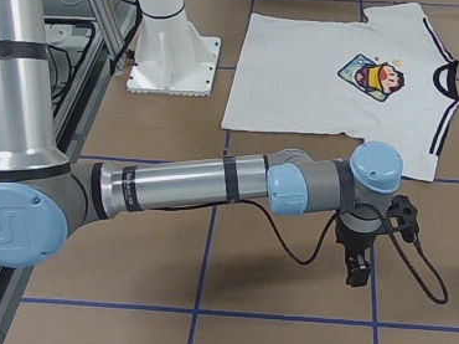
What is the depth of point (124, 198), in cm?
73.9
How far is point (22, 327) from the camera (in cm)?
100.4
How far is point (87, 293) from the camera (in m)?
1.048
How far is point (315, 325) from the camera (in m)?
1.005
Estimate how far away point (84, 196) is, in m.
0.694
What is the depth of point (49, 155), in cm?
59.8
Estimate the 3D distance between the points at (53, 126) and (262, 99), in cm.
84.4
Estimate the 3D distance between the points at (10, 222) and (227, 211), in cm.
63.8
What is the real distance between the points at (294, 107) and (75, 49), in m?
1.856
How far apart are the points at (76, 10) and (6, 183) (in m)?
0.900
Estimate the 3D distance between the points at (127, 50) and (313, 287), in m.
0.927
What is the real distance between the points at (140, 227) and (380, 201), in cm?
68.3
